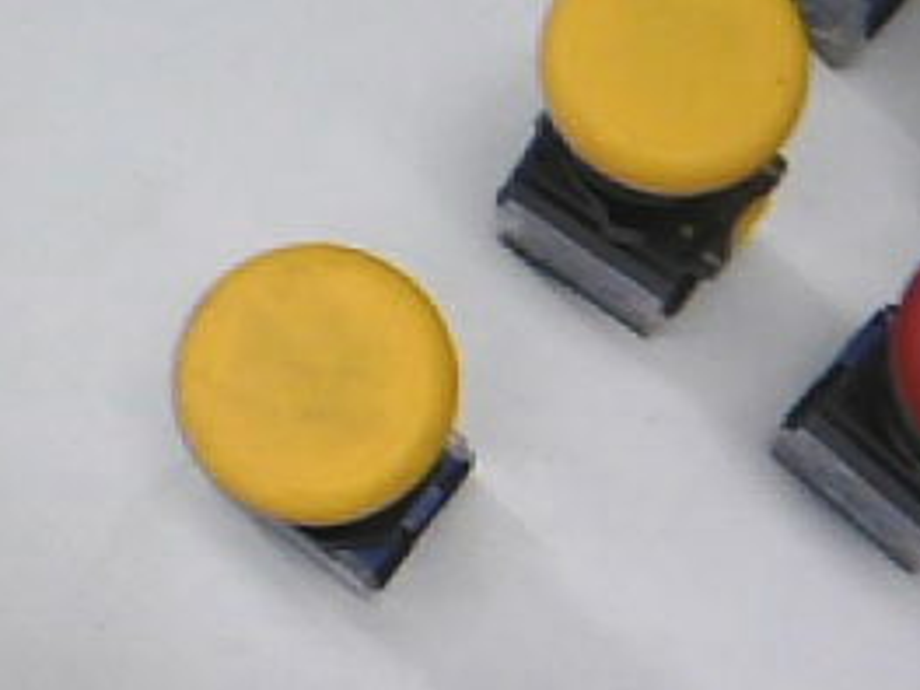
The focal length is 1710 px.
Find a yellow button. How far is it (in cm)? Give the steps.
Position in the image: (313, 387)
Opposite edges: (316, 246), (316, 527)
Apparent size = 527 − 246 = 281 px
Actual size ≈ 3.8 cm
Distance = focal length × actual size ÷ apparent size = 1710 × 3.8 ÷ 281 = 23.1 cm
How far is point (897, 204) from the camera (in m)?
0.315
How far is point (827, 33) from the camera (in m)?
0.313
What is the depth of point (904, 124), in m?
0.319
